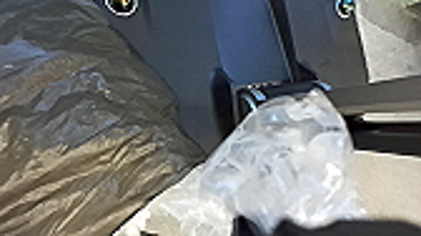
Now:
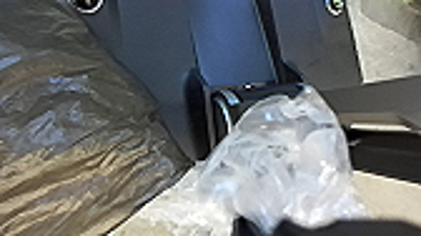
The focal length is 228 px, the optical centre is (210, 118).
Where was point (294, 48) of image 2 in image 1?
[307, 49]
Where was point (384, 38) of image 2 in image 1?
[384, 41]
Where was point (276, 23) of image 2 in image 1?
[291, 26]
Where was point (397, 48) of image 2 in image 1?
[396, 50]
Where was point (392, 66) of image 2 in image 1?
[391, 67]
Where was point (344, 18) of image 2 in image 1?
[352, 21]
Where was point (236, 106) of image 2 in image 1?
[262, 102]
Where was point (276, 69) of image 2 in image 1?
[291, 68]
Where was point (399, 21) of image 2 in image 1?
[397, 24]
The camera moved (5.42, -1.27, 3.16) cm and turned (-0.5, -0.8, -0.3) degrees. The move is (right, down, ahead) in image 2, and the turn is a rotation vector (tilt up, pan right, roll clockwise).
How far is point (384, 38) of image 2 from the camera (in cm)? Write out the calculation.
Same point in image 1: (384, 41)
Lens distortion: small
Without the rotation = (384, 41) rotated by (0.5, 0.8, 0.3) degrees = (390, 39)
Parallax in x = 390 - 384 = 6 px, too small to triangulate
Depth ~ 119.6 cm
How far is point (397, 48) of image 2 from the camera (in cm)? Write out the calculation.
Same point in image 1: (396, 50)
Lens distortion: small
Without the rotation = (396, 50) rotated by (0.5, 0.8, 0.3) degrees = (402, 48)
Parallax in x = 402 - 397 = 5 px, too small to triangulate
Depth ~ 122.6 cm
